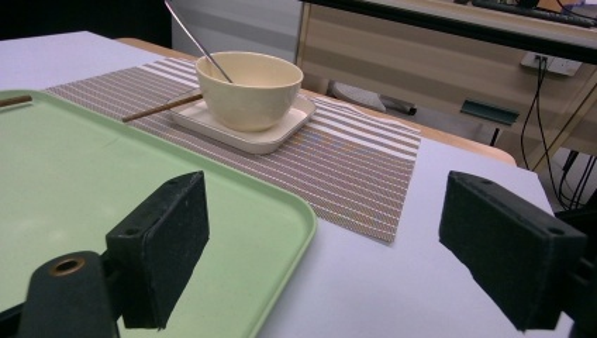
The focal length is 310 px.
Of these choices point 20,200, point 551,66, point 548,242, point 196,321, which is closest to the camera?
point 548,242

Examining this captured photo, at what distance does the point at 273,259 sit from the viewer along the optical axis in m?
0.216

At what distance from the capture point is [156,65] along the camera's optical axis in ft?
1.655

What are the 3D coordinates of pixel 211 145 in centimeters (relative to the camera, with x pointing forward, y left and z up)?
(32.7, 9.1, 2.6)

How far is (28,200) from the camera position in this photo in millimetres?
225

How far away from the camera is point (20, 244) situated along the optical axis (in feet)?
0.639

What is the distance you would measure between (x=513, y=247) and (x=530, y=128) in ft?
4.841

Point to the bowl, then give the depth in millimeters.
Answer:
(247, 88), 298 millimeters

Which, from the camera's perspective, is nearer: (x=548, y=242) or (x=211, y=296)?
(x=548, y=242)

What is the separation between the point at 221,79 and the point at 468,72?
119.3cm

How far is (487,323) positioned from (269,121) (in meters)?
0.261

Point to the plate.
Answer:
(259, 137)

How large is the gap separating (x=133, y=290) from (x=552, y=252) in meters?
0.089

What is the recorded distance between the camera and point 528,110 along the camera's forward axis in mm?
1202

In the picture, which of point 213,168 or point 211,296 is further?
point 213,168

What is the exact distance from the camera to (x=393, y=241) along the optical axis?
250mm

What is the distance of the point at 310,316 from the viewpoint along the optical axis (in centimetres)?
18.8

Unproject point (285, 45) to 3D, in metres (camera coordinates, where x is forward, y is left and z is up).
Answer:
(1.496, 0.058, 0.608)

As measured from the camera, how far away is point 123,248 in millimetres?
63

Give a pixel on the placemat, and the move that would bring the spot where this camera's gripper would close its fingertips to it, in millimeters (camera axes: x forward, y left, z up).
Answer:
[352, 169], offset (217, -51, 8)
